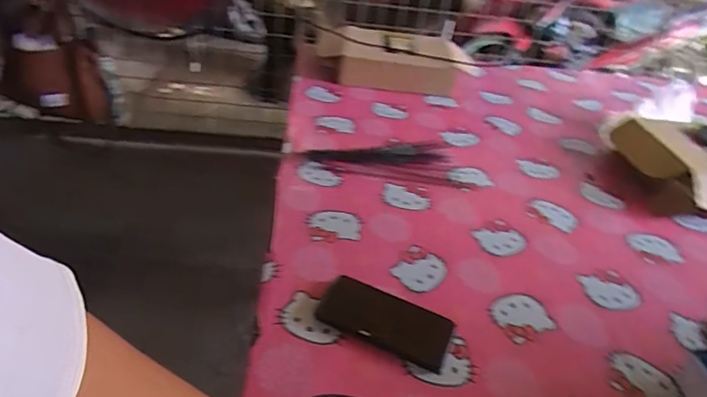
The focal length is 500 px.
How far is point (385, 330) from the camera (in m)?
0.619
